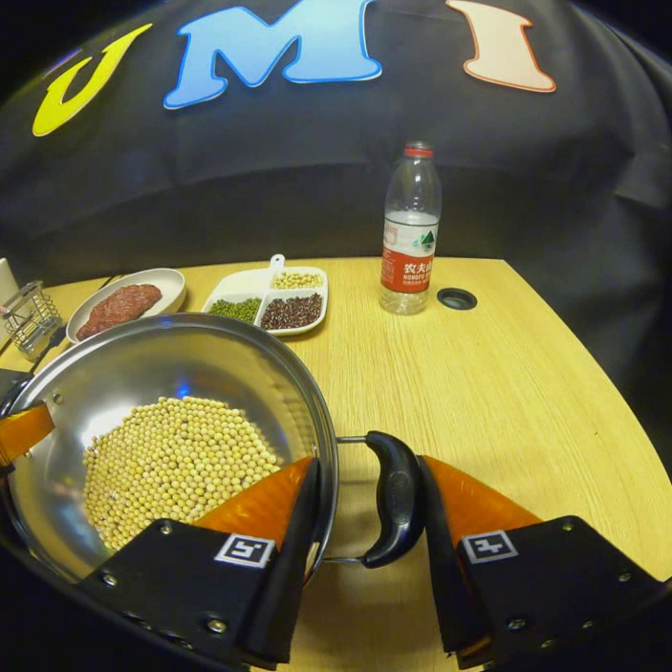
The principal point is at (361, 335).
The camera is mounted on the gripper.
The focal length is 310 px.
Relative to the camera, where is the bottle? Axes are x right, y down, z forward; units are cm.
(5.1, -15.5, 28.0)
